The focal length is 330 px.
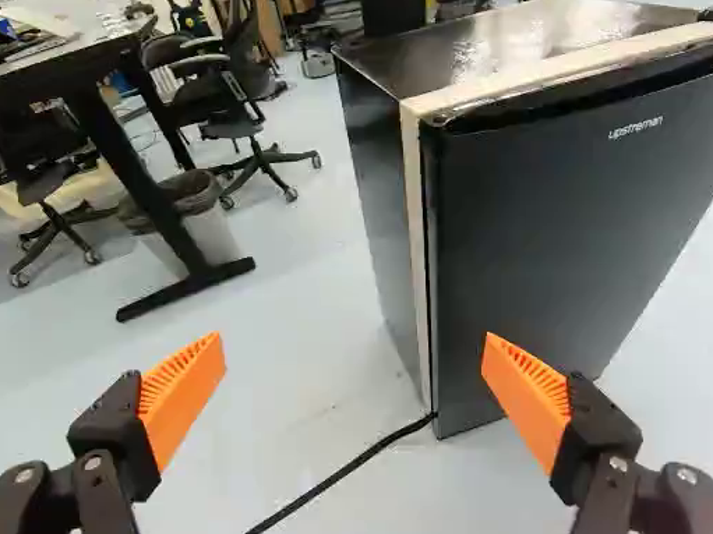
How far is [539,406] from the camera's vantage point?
0.129 meters

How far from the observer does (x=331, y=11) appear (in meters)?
3.910

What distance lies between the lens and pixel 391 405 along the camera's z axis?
85.2 cm

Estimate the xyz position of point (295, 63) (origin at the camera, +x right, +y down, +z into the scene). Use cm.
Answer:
(-74.6, -247.9, 403.0)

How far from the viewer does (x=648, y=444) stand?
70.4 cm

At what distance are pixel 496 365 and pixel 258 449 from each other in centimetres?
80.5

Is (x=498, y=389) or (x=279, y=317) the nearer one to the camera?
(x=498, y=389)

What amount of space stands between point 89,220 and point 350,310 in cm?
163.2

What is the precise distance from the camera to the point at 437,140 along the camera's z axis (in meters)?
0.313

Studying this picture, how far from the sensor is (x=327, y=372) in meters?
0.930

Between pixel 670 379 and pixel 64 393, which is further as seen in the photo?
pixel 64 393

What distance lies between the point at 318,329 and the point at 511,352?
0.929 metres

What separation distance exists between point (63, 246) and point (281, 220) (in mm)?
1206

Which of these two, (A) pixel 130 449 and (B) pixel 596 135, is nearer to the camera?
(A) pixel 130 449

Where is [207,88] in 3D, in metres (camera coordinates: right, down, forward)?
(-0.675, -0.808, 1.496)

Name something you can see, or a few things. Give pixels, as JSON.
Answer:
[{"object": "black cord", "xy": [314, 490]}]

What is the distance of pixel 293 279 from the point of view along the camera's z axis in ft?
4.121

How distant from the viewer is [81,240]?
160.7cm
